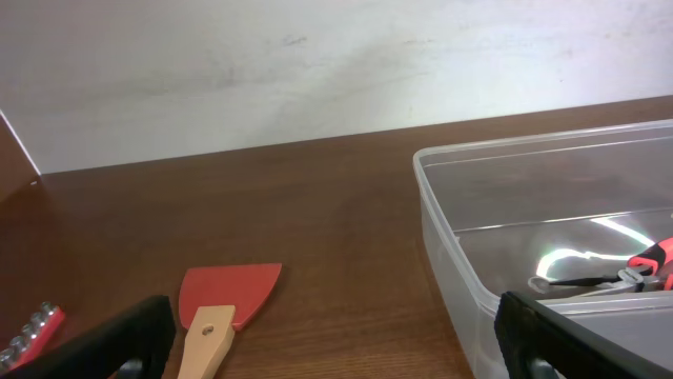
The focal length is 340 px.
Input: If this photo were printed on clear film and viewed from the front, would the pliers near (636,279) be on the right or left of the scraper near (225,291)? Format: JSON
Output: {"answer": "right"}
Input: If the pliers near (636,279) were moved to the other side of the scraper near (225,291), which way would it travel in the picture, left or right? Format: JSON
Output: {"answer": "left"}
Input: Cutting the print down the middle and keeping only the left piece, would you still have most of the container near (545,205)? Format: JSON
Output: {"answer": "no"}
